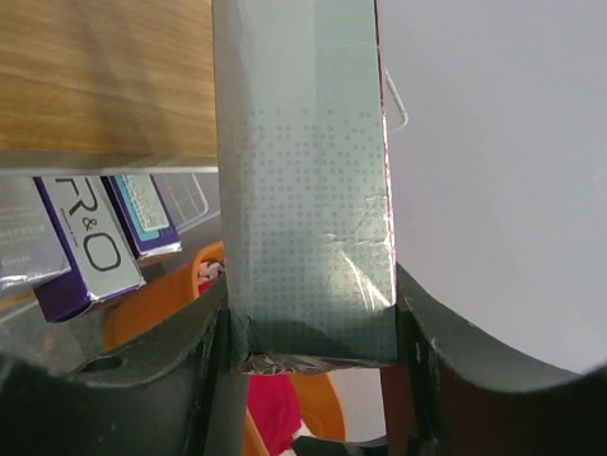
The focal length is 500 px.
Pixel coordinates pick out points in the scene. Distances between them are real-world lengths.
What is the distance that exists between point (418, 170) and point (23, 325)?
56.3cm

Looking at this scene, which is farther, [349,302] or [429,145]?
[429,145]

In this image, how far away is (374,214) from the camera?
106 millimetres

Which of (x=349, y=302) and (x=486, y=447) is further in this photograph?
(x=349, y=302)

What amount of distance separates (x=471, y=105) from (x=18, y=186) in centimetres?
63.2

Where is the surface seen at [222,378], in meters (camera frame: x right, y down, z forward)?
(-0.014, 0.027, 0.091)

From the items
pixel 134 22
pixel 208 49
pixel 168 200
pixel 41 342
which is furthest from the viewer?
pixel 41 342

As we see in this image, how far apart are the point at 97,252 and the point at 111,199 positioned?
48 mm

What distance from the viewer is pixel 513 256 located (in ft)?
2.443

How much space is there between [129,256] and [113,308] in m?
0.428

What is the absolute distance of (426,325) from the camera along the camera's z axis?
3.55 inches

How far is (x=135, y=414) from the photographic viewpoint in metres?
0.051

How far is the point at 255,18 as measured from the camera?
0.358 feet

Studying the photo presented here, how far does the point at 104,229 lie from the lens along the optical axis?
30.9cm

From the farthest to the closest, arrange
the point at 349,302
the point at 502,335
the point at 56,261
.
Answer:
the point at 502,335 → the point at 56,261 → the point at 349,302

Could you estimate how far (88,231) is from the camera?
29.8 centimetres

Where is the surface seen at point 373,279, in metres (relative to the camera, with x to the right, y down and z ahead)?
(0.015, 0.011, 0.107)

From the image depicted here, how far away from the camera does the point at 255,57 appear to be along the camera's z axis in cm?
10.8

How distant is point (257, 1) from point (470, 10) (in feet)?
2.314

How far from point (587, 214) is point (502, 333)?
219mm

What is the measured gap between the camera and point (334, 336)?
10.6 cm

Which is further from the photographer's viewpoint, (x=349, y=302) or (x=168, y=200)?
(x=168, y=200)

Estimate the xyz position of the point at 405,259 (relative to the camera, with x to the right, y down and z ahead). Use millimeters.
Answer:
(162, 49, 790)
